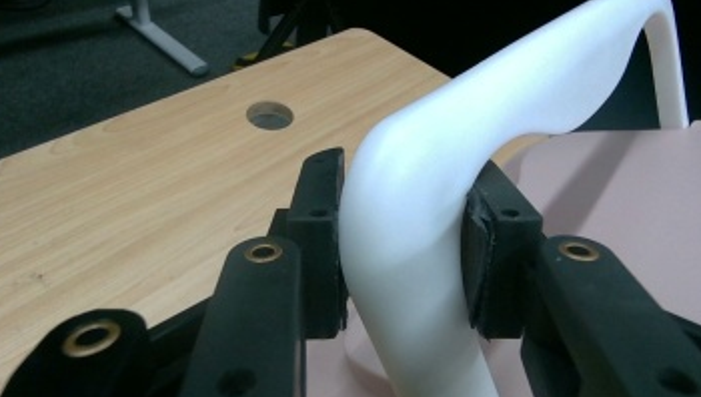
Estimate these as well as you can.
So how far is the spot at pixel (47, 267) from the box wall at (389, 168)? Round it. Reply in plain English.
I can't spot any box wall.
How far would I have to move to get from the white handle at (411, 257) to the spot at pixel (417, 217) in a straight line? A rough figure will do. Reply in plain English.
It comes to 8 millimetres.
Depth to the spot at pixel (531, 95), please. A rough figure will do. Reply in plain English.
The camera is 109 millimetres from the spot at pixel (531, 95).
Estimate the distance between the camera and the spot at pixel (107, 7). A rough figure will do. Reply in plain English.
Roughly 1760 millimetres from the viewpoint.
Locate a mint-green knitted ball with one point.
I don't see the mint-green knitted ball anywhere in the frame.
